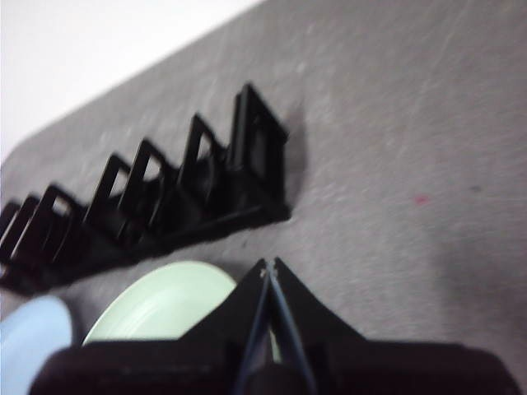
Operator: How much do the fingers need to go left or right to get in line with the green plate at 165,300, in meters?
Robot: left by 0.10 meters
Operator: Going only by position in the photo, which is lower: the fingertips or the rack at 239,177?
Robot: the fingertips
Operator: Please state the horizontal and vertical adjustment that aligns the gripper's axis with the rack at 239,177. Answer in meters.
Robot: left by 0.02 meters / down by 0.02 meters
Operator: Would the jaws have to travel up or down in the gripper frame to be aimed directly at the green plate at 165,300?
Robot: down
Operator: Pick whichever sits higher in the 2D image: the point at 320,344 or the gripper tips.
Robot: the gripper tips
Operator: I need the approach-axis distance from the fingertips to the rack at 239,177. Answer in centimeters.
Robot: approx. 17 centimeters
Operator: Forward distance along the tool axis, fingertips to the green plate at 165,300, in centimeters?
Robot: approx. 18 centimeters
